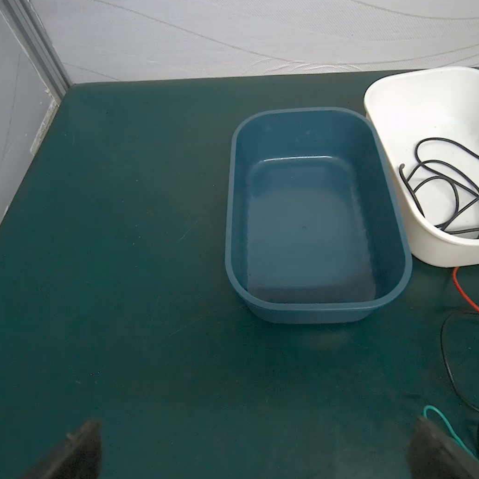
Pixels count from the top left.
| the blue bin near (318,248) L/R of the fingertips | Right |
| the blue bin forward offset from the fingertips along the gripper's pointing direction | 259 millimeters |
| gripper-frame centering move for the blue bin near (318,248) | Right 80 millimeters, down 56 millimeters |
